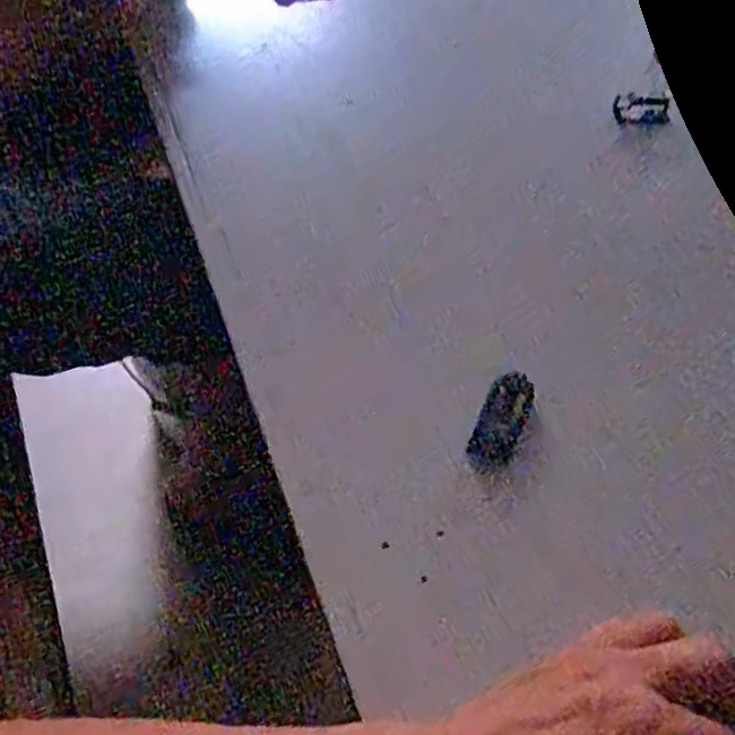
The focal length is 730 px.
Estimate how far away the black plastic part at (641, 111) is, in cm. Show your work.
Edges: (612, 108), (668, 110)
True size ≈ 4.0 cm
Size in the image = √((668 − 612)² + (110 − 108)²) = 56 px
Depth = focal length × true size / size in the image = 730 × 4.0 / 56 = 52.1 cm
